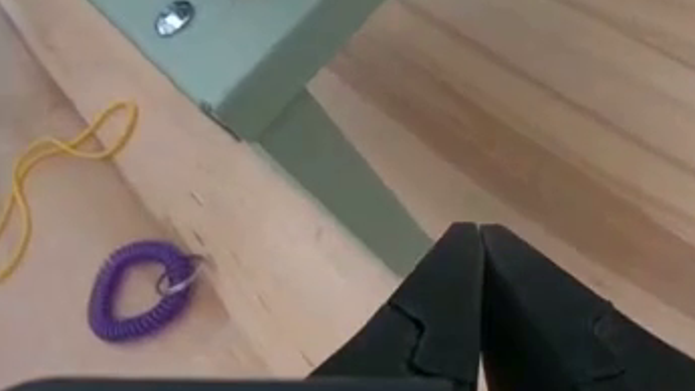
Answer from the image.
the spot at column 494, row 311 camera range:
3 in
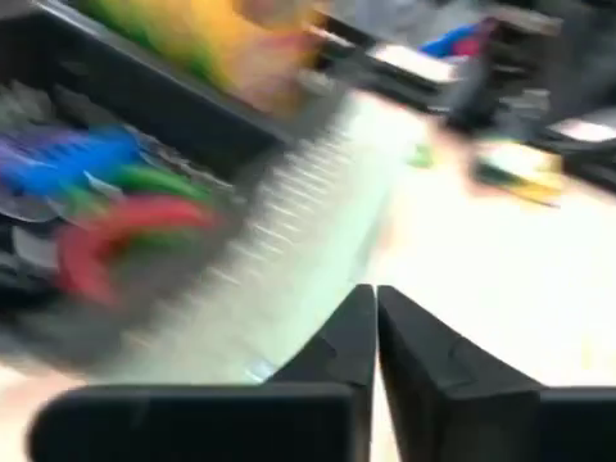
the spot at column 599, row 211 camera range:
19 in
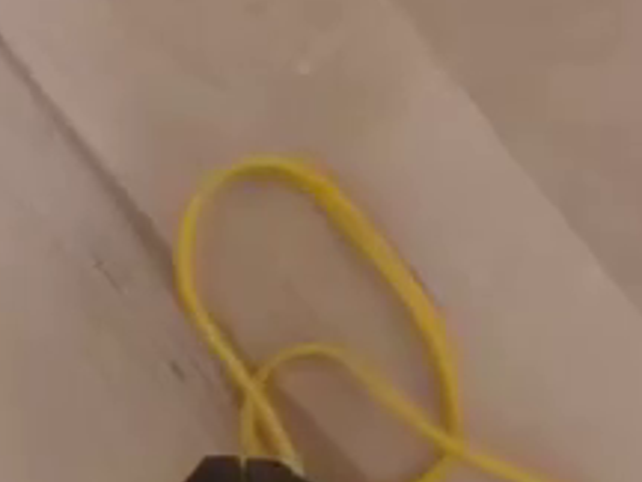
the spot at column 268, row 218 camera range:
5 in
